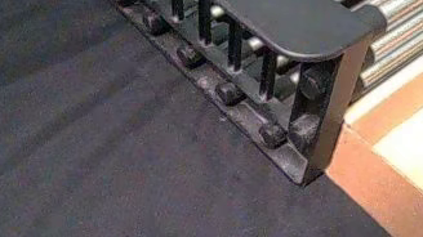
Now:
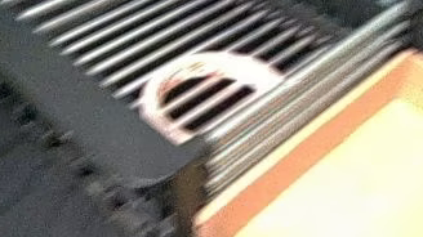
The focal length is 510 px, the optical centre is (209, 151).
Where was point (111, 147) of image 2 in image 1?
[263, 10]
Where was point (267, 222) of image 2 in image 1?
[411, 134]
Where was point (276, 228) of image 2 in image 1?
out of view
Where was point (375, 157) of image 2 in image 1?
out of view
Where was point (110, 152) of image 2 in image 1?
[261, 16]
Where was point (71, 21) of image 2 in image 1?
out of view
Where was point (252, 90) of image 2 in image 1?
out of view
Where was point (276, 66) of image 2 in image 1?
out of view
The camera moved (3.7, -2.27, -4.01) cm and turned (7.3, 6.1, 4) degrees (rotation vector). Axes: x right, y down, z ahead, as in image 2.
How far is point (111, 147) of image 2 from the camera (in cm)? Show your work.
Same point in image 1: (263, 10)
Lens distortion: small
Without the rotation = (263, 10) rotated by (-7.3, -6.1, -4) degrees = (200, 77)
Shift in x = 200 - 111 = 89 px
Pixels from centre = 200 - 209 = -9 px
Depth = (focal length * move right - pixels from centre * move ahead) / shift = (510 * 3.7 - (-9) * (-4.01)) / 89 = (1887 - 36.09) / 89 = 1850.91 / 89 = 20.8 cm
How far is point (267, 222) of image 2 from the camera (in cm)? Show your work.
Same point in image 1: (411, 134)
Lens distortion: small
Without the rotation = (411, 134) rotated by (-7.3, -6.1, -4) degrees = (351, 187)
Shift in x = 351 - 267 = 84 px
Pixels from centre = 351 - 209 = 142 px
Depth = (focal length * move right - pixels from centre * move ahead) / shift = (510 * 3.7 - 142 * (-4.01)) / 84 = (1887 - (-569.42)) / 84 = 2456.42 / 84 = 29.2 cm
